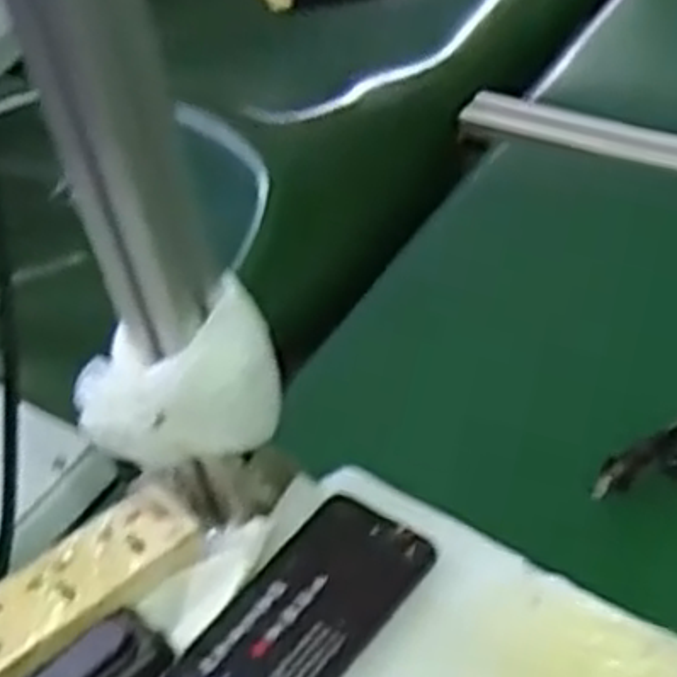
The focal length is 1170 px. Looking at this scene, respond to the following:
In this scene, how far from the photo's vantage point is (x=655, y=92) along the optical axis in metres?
1.048

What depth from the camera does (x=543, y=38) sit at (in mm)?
1101

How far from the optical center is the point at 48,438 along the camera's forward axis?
708 mm

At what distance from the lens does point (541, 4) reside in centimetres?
113.6

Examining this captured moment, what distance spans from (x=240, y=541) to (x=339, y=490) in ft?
0.205

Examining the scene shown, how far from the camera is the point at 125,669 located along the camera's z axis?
1.944ft

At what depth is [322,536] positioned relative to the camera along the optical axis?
2.132 feet

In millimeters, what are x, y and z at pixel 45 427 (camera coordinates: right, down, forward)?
(-175, 54, 711)

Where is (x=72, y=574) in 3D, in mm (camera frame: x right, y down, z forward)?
(-146, 130, 646)

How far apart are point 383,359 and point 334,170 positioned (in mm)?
181

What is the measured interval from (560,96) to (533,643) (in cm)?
60.9

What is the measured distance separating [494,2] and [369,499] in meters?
0.655

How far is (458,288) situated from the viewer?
0.829 meters

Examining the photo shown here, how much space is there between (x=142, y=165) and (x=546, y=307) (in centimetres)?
39.9

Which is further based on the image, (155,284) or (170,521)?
(170,521)

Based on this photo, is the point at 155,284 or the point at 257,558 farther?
the point at 257,558

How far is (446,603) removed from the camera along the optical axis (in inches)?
23.90

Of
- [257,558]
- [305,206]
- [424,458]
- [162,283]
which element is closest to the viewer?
[162,283]

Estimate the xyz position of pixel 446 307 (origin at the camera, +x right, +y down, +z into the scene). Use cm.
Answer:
(7.7, -2.2, 82.6)

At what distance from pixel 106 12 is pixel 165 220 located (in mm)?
103

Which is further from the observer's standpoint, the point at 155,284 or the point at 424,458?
the point at 424,458

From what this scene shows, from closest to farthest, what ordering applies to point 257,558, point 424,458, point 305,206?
1. point 257,558
2. point 424,458
3. point 305,206

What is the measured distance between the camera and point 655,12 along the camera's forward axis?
1119 mm
